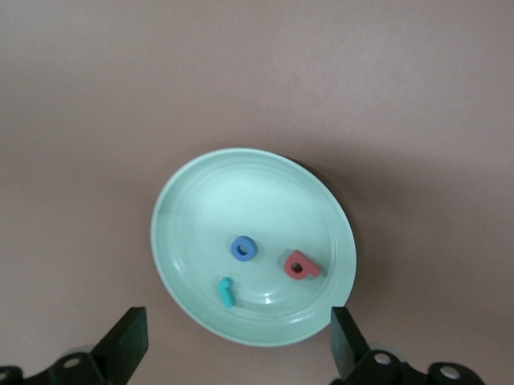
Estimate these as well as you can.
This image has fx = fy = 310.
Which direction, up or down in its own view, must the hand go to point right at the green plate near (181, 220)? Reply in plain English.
Up.
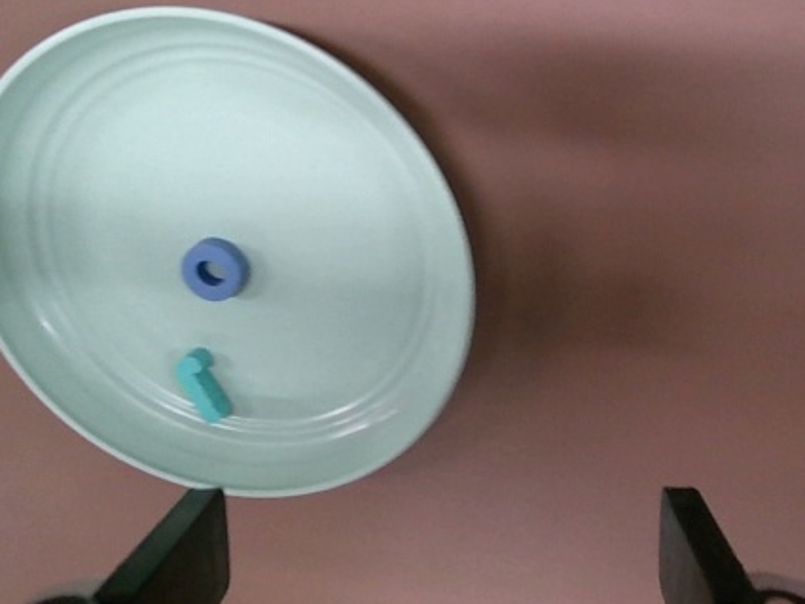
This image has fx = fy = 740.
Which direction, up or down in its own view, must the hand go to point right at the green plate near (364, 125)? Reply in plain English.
Up.
